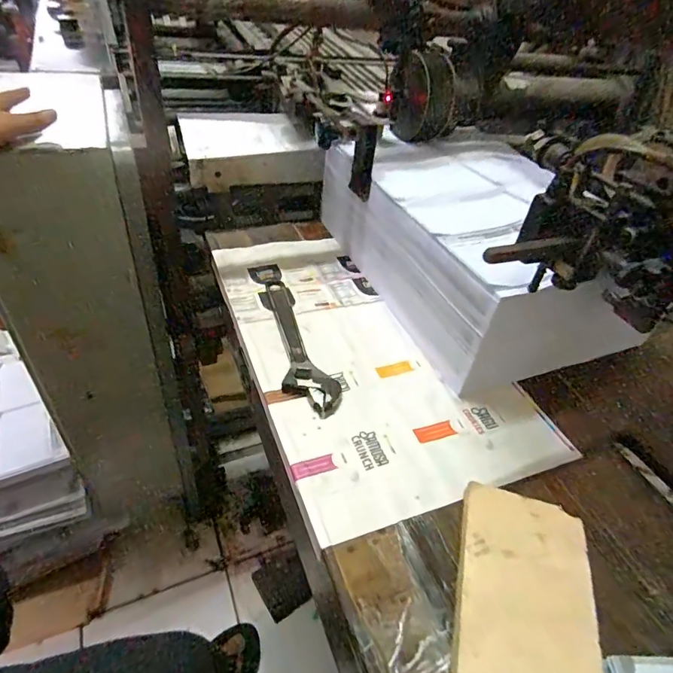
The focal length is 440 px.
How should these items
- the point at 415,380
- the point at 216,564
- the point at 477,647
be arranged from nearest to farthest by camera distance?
the point at 477,647 → the point at 415,380 → the point at 216,564

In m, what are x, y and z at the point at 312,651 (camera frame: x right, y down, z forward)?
(-0.048, 0.635, 0.893)

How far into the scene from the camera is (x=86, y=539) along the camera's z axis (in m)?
0.946

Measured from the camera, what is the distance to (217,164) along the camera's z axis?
0.666m

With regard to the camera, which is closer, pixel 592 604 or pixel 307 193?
pixel 592 604

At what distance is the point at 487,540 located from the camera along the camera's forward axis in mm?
363

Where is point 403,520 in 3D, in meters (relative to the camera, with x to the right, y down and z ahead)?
(0.059, 0.162, 0.391)

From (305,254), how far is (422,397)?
1.032 feet

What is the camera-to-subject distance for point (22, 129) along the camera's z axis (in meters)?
0.485

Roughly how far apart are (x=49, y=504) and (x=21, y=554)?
0.177 metres

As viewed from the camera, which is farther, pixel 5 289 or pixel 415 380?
pixel 5 289

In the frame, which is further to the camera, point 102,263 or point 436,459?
point 102,263

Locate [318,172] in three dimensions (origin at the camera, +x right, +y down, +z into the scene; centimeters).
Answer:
(-3.0, -26.6, 71.7)

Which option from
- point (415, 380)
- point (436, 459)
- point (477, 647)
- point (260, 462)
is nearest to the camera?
point (477, 647)

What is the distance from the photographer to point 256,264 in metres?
0.671

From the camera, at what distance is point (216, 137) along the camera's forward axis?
2.182 feet

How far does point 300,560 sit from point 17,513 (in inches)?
22.43

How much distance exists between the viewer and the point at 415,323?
0.548m

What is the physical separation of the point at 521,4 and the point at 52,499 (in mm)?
1099

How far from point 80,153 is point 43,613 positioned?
865 millimetres

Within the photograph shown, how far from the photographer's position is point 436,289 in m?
0.506

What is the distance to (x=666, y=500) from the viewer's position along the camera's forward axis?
434mm

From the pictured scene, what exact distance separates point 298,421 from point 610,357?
16.64 inches
